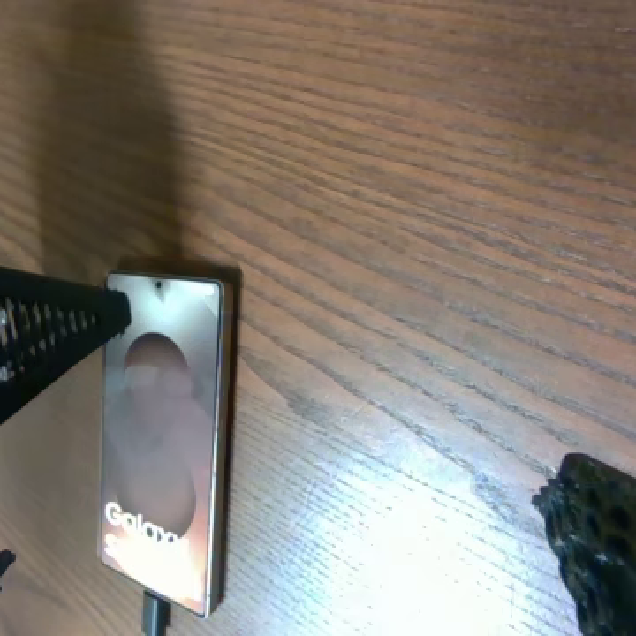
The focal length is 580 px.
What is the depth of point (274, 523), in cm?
25.7
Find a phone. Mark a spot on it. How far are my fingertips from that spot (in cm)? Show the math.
Where the fingertips would meet: pixel (240, 525), depth ≈ 9.5 cm
Phone: pixel (166, 368), depth ≈ 27.6 cm
Forward = object depth − fingertip depth = 27.6 − 9.5 = 18.1 cm
Right of the fingertips ≈ -3.6 cm
Down from the fingertips ≈ -0.9 cm
Straight-line distance = √(forward² + right² + down²) = √(18.1² + (-3.6)² + (-0.9)²) = 18.5 cm
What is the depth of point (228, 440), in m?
0.267
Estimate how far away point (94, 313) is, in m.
0.253
